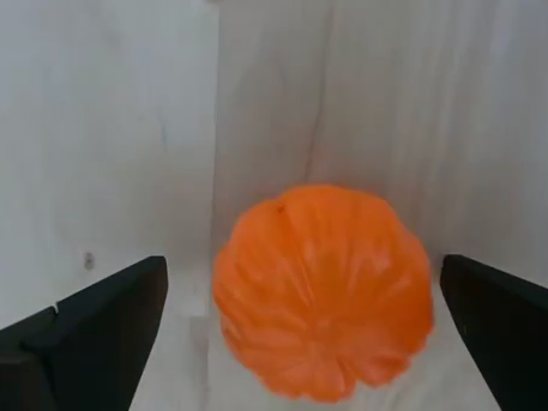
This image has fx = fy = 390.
1. Say whether point column 85, row 348 sits closer to the lens than point column 194, row 364 does. Answer yes or no.
Yes.
2. Check whether the distance from the camera to the round orange toy fruit at pixel column 323, row 288 is below 4 cm. Answer yes or no.
No.
3. Less than 6.6 cm between the lens and point column 381, row 227? Answer yes or no.
No.
4. the camera and point column 353, row 233 less than 3.9 cm apart? Answer yes or no.
No.
5. Length of the straight line joining point column 197, row 71 and the round orange toy fruit at pixel column 323, row 288? No need to be exact. Reply in plain English.
It comes to 6 cm.
6. Camera distance of point column 197, row 71? No need to be exact. Reply in plain English.
Looks like 10 cm.
